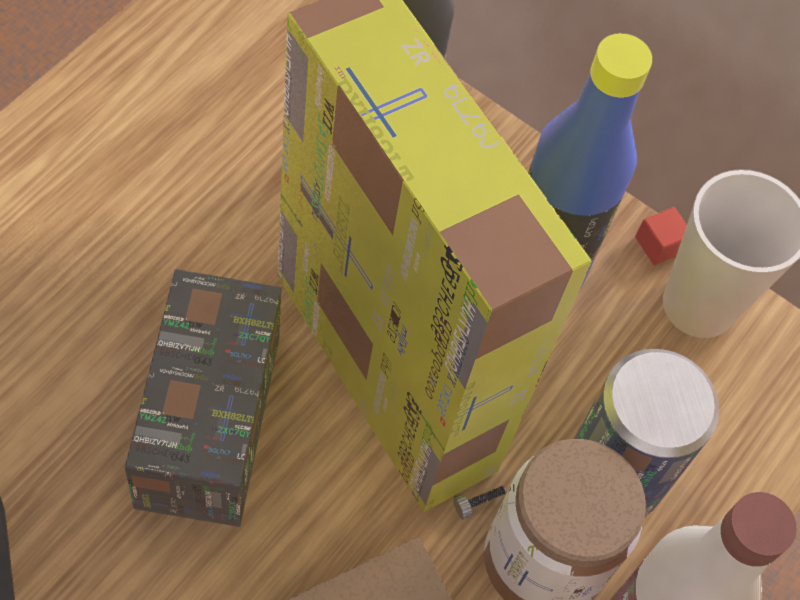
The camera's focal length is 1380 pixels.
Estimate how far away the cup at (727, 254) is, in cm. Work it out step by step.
Actual size ≈ 6.6 cm
Opposite edges: (682, 239), (783, 273)
Size in pixels = √((783 - 682)² + (273 - 239)²) = 107 px
Distance from the camera = focal length × actual size / size in pixels = 1380 × 6.6 / 107 = 85.1 cm
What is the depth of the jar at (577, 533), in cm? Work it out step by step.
Actual size ≈ 7.4 cm
Opposite edges: (504, 498), (626, 557)
Size in pixels = √((626 - 504)² + (557 - 498)²) = 136 px
Distance from the camera = focal length × actual size / size in pixels = 1380 × 7.4 / 136 = 75.1 cm
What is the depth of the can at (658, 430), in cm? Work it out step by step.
Actual size ≈ 6.4 cm
Opposite edges: (602, 386), (693, 458)
Size in pixels = √((693 - 602)² + (458 - 386)²) = 116 px
Distance from the camera = focal length × actual size / size in pixels = 1380 × 6.4 / 116 = 76.1 cm
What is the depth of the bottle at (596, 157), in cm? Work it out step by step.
Actual size ≈ 5.9 cm
Opposite edges: (541, 133), (632, 173)
Size in pixels = √((632 - 541)² + (173 - 133)²) = 99 px
Distance from the camera = focal length × actual size / size in pixels = 1380 × 5.9 / 99 = 82.2 cm
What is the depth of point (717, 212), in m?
0.891
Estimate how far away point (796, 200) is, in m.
0.854
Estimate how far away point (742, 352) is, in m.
0.929
